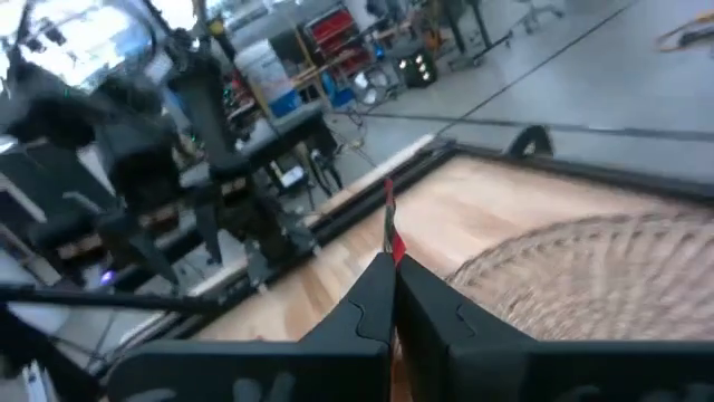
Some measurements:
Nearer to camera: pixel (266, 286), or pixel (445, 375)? Pixel (445, 375)
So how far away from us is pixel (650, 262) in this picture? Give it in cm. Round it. 30 cm
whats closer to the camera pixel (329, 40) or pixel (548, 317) Pixel (548, 317)
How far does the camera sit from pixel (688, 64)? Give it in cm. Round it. 219 cm
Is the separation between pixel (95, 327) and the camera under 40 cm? No
